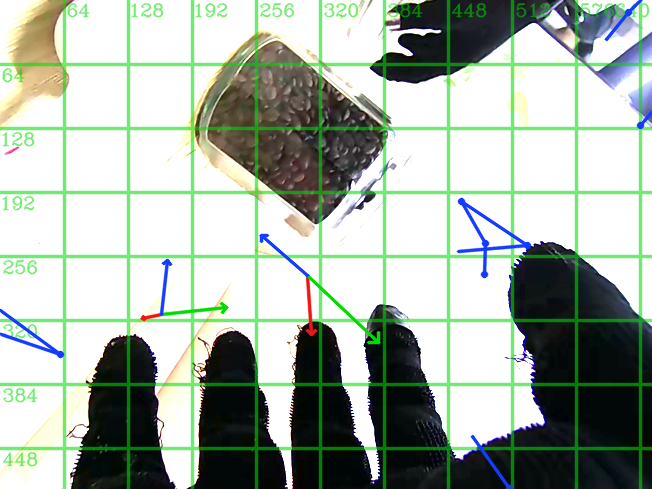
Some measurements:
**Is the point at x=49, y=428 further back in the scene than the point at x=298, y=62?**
yes

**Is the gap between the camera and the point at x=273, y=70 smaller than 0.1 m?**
no

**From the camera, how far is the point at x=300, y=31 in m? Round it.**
0.32 m

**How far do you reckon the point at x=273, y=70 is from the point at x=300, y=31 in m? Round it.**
0.09 m

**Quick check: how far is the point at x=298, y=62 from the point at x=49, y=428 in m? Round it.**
0.53 m

